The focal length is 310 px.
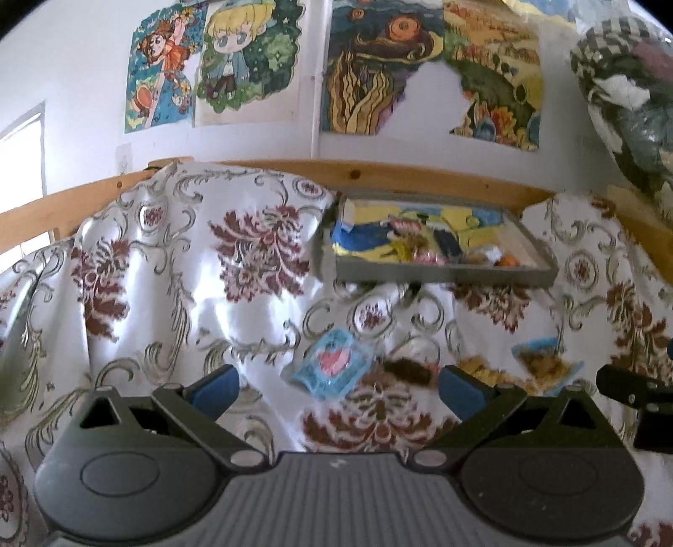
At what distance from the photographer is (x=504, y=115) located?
0.570 m

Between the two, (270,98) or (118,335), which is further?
(270,98)

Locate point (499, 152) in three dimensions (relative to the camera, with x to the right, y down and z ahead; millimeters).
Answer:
(379, -328, 613)

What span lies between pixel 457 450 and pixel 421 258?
375 millimetres

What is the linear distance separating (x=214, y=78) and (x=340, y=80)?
1.003 feet

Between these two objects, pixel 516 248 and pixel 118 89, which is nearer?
pixel 516 248

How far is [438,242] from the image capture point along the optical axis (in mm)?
499

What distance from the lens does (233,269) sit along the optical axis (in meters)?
0.384

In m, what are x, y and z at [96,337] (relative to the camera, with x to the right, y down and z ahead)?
(-0.234, 0.043, 0.230)

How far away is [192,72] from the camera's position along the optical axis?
0.567 metres

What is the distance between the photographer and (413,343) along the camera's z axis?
1.155ft

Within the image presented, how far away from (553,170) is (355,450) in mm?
780

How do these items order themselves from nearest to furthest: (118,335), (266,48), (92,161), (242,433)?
(242,433)
(118,335)
(266,48)
(92,161)

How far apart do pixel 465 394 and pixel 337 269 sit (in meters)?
0.323

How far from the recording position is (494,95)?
55.1 cm

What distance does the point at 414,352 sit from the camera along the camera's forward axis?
1.130 feet

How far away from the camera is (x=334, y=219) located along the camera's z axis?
1.822 ft
